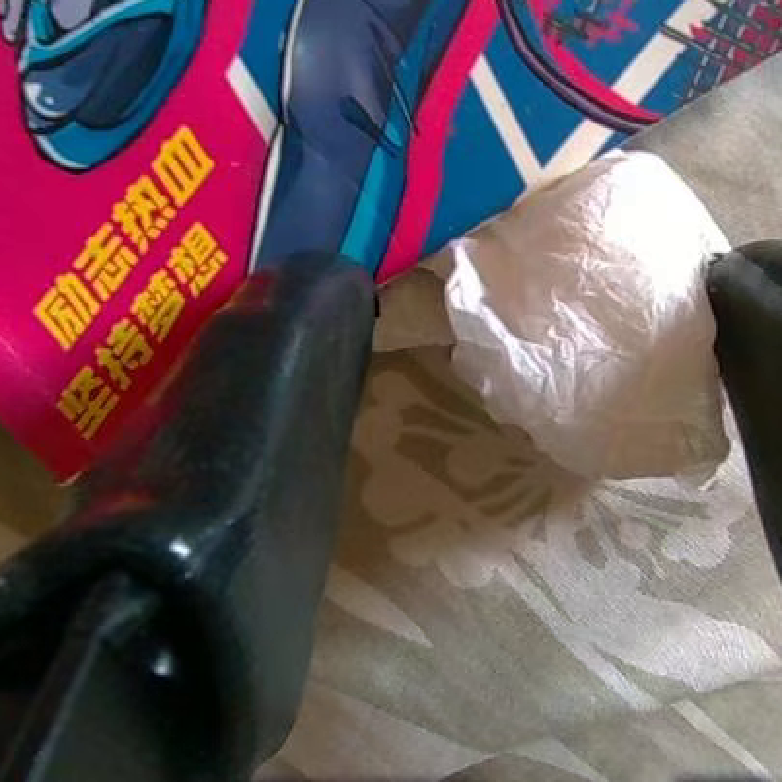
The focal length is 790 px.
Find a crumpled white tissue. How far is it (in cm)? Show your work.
Position in the image: (580, 337)
Edges: (581, 172), (581, 477)
Span in the image = 477 − 172 = 305 px
Real span ≈ 4.0 cm
Depth = focal length × real span / span in the image = 790 × 4.0 / 305 = 10.4 cm
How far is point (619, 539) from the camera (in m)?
0.121
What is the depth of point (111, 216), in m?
0.091
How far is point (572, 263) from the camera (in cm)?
9.7
